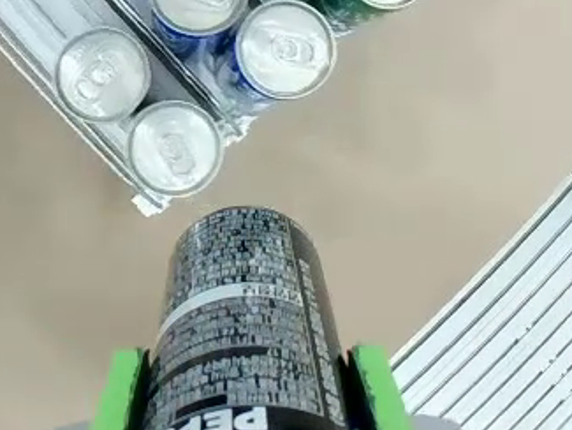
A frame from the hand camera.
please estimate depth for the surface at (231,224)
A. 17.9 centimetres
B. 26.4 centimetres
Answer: A
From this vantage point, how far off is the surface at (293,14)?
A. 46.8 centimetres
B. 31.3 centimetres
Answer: B
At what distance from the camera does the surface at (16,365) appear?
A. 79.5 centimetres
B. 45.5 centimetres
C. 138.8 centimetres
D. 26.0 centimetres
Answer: B
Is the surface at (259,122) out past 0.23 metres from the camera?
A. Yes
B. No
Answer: A
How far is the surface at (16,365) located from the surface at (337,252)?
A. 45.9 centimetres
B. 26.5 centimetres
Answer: B
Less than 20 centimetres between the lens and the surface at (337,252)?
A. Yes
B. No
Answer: B
